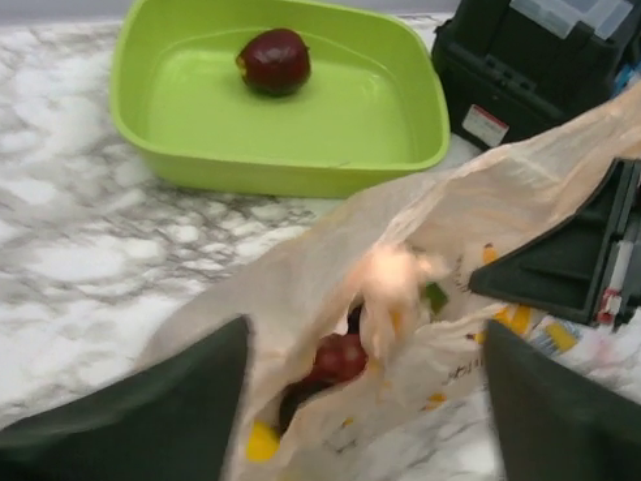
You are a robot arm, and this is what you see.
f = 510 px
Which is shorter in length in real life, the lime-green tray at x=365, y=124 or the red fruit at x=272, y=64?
the red fruit
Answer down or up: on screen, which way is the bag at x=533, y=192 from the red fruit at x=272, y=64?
down
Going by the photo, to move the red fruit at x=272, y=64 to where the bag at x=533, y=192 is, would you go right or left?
right
